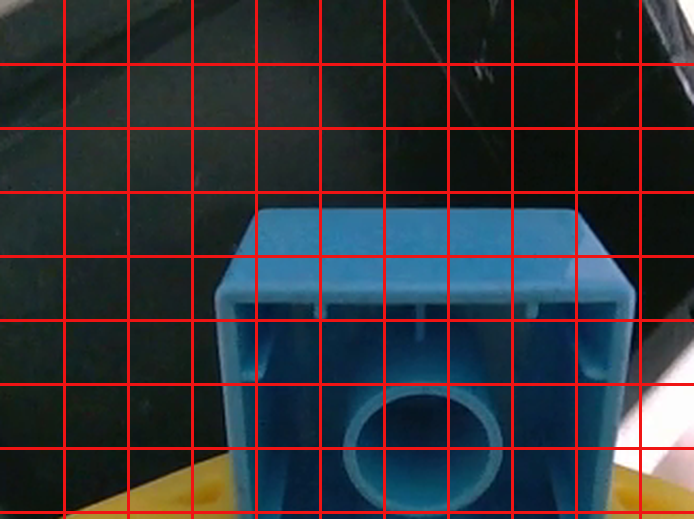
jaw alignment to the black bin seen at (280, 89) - left: 35 mm, up: 6 mm
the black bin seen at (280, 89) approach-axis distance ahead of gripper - 130 mm
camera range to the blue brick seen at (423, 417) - 77 mm
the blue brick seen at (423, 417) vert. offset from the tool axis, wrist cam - up: 20 mm
